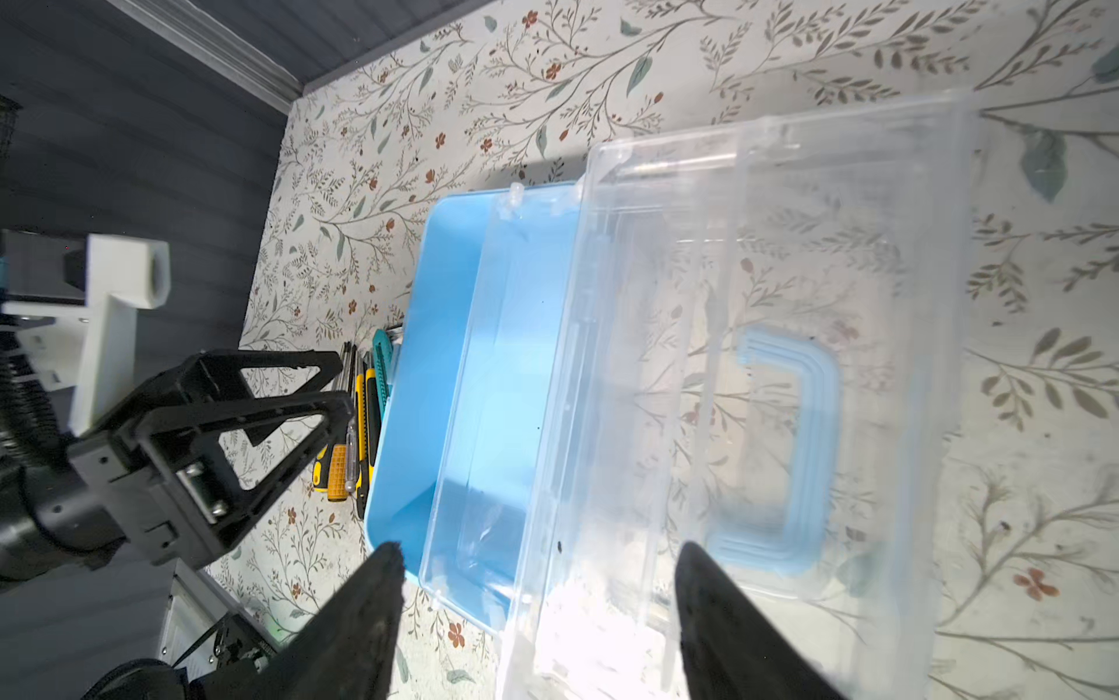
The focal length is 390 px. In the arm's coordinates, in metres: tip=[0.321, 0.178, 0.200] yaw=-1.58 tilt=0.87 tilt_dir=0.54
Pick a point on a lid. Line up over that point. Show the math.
Lid: pixel (752, 395)
Spot straight below the gripper: (689, 489)
Gap right in the picture ≈ 0.043 m
Gap up in the picture ≈ 0.054 m
Picture right, in the arm's axes = (cos(yaw), sin(yaw)) = (cos(-1.58), sin(-1.58)) = (-0.009, -1.000)
Picture up, in the arm's axes = (-sin(yaw), cos(yaw)) = (1.000, -0.009)
Move = gap right · picture right + gap up · picture up = 0.043 · (-0.009, -1.000) + 0.054 · (1.000, -0.009) = (0.054, -0.043) m
Target = tip + move = (0.321, 0.178) + (0.054, -0.043) = (0.375, 0.135) m
Length of the move = √(0.054² + (-0.043)²) = 0.069 m
Lined up already (within 0.02 m)? 0.069 ≥ 0.02, so no
